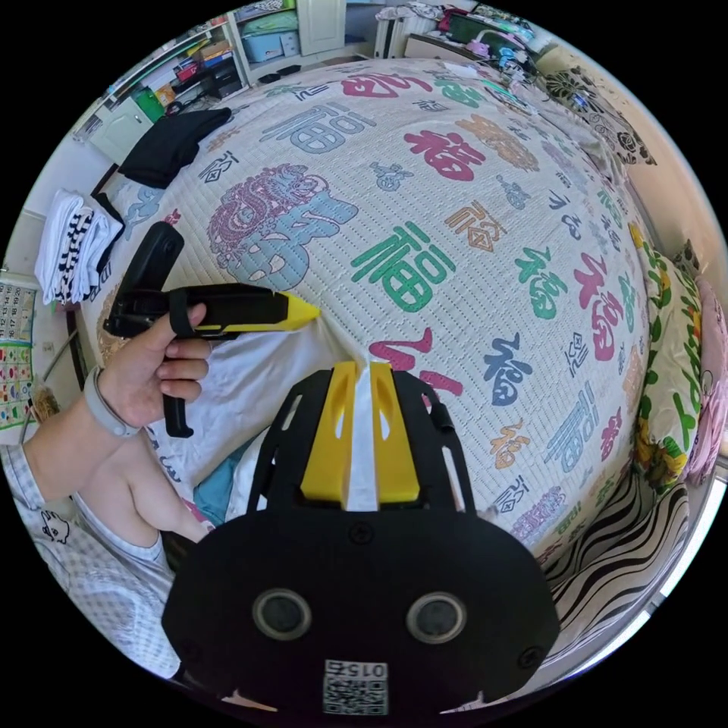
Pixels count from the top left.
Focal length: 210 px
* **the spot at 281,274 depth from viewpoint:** 9.1 inches
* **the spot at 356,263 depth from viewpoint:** 9.3 inches
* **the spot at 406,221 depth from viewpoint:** 9.3 inches
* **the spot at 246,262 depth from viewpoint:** 8.9 inches
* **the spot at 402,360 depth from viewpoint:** 9.6 inches
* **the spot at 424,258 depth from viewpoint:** 9.4 inches
